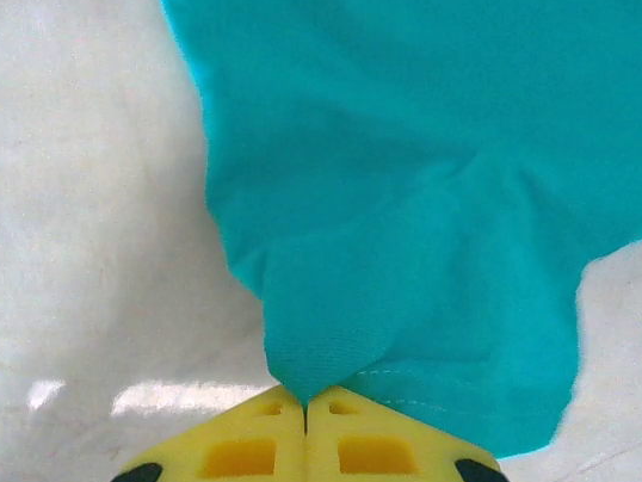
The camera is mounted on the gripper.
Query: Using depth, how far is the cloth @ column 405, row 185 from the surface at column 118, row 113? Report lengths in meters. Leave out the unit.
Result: 0.100
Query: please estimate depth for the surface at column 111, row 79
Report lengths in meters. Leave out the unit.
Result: 0.148
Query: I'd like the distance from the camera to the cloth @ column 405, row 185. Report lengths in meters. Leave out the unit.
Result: 0.169
